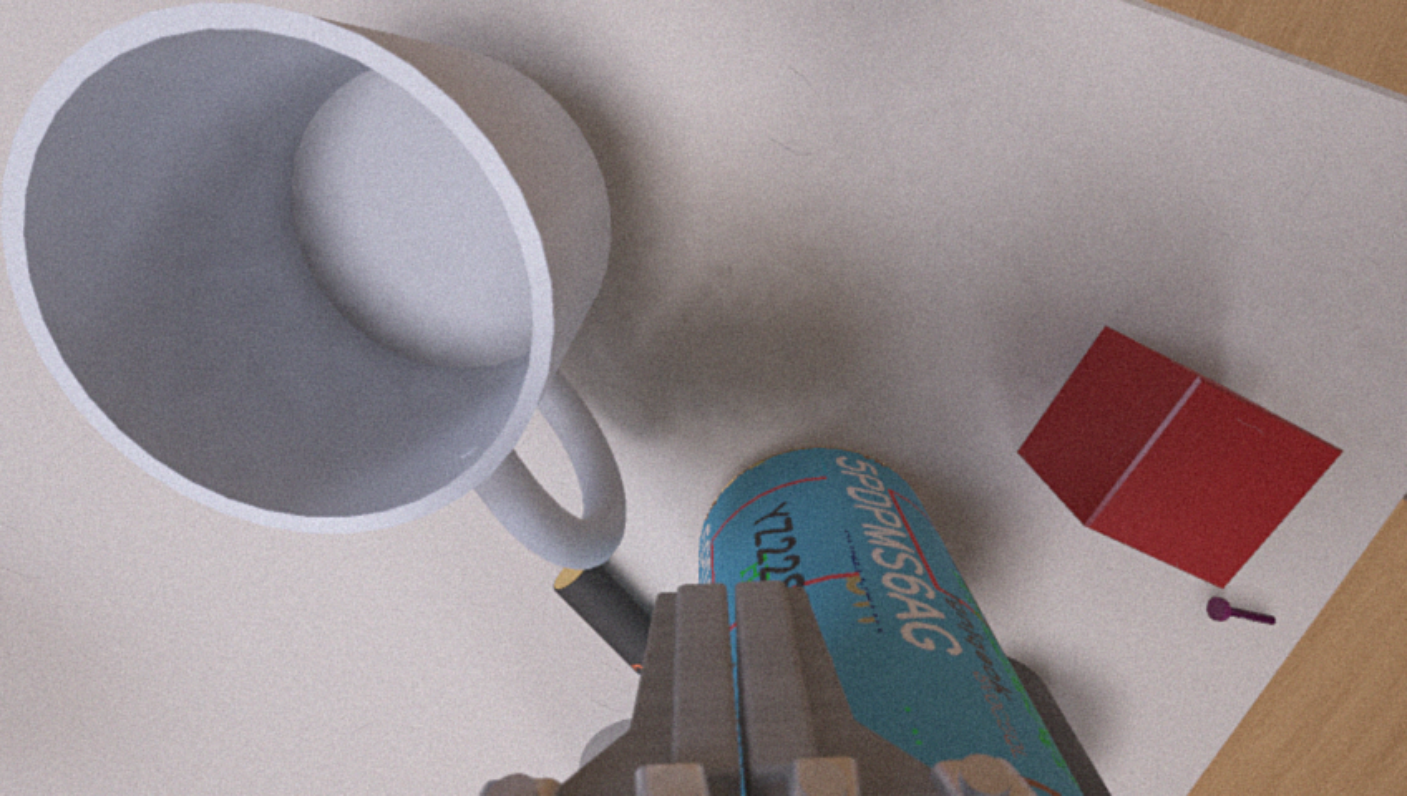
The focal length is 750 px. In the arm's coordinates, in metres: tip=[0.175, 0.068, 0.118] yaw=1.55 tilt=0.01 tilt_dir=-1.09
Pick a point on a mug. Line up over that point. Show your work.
Mug: pixel (316, 271)
Going straight down, the gripper lands at: (716, 392)
Offset right in the image: about -0.098 m
Offset up in the image: about 0.038 m
Image right, in the arm's axes = (cos(yaw), sin(yaw)) = (cos(1.55), sin(1.55)) = (0.021, 1.000)
Image up, in the arm's axes = (-sin(yaw), cos(yaw)) = (-1.000, 0.021)
Move = offset right * image right + offset up * image up = -0.098 * (0.021, 1.000) + 0.038 * (-1.000, 0.021) = (-0.040, -0.097) m
New position = tip + move = (0.175, 0.068) + (-0.040, -0.097) = (0.135, -0.029) m
Length of the move = sqrt((-0.040)^2 + (-0.097)^2) = 0.105 m
Lined up before moving (within 0.02 m)? 0.105 >= 0.02, so no
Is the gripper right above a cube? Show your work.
Cube: pixel (1172, 460)
Going straight down, the gripper lands at: (716, 392)
Offset right in the image: about 0.099 m
Offset up in the image: about -0.004 m
Image right, in the arm's axes = (cos(yaw), sin(yaw)) = (cos(1.55), sin(1.55)) = (0.021, 1.000)
Image up, in the arm's axes = (-sin(yaw), cos(yaw)) = (-1.000, 0.021)
Move = offset right * image right + offset up * image up = 0.099 * (0.021, 1.000) + (-0.004) * (-1.000, 0.021) = (0.006, 0.099) m
New position = tip + move = (0.175, 0.068) + (0.006, 0.099) = (0.181, 0.167) m
Length of the move = sqrt(0.006^2 + 0.099^2) = 0.099 m
Lined up (within 0.02 m)? 0.099 >= 0.02, so no
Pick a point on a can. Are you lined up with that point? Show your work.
Can: pixel (880, 607)
Going straight down, the gripper lands at: (716, 392)
Offset right in the image: about 0.028 m
Offset up in the image: about -0.014 m
Image right, in the arm's axes = (cos(yaw), sin(yaw)) = (cos(1.55), sin(1.55)) = (0.021, 1.000)
Image up, in the arm's axes = (-sin(yaw), cos(yaw)) = (-1.000, 0.021)
Move = offset right * image right + offset up * image up = 0.028 * (0.021, 1.000) + (-0.014) * (-1.000, 0.021) = (0.015, 0.028) m
New position = tip + move = (0.175, 0.068) + (0.015, 0.028) = (0.190, 0.096) m
Length of the move = sqrt(0.015^2 + 0.028^2) = 0.032 m
Lined up (within 0.02 m)? 0.032 >= 0.02, so no
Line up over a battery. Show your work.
Battery: pixel (608, 611)
Going straight down, the gripper lands at: (716, 392)
Offset right in the image: about -0.033 m
Offset up in the image: about -0.059 m
Image right, in the arm's axes = (cos(yaw), sin(yaw)) = (cos(1.55), sin(1.55)) = (0.021, 1.000)
Image up, in the arm's axes = (-sin(yaw), cos(yaw)) = (-1.000, 0.021)
Move = offset right * image right + offset up * image up = -0.033 * (0.021, 1.000) + (-0.059) * (-1.000, 0.021) = (0.058, -0.034) m
New position = tip + move = (0.175, 0.068) + (0.058, -0.034) = (0.233, 0.034) m
Length of the move = sqrt(0.058^2 + (-0.034)^2) = 0.067 m
Lined up before moving (within 0.02 m)? 0.067 >= 0.02, so no
